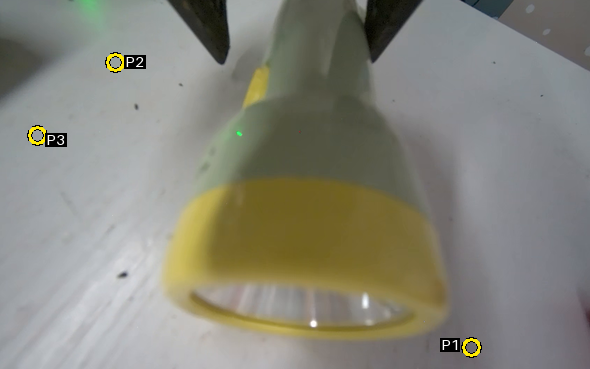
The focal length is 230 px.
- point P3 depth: 2.7 inches
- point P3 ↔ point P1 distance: 5.5 inches
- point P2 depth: 3.6 inches
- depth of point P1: 2.7 inches
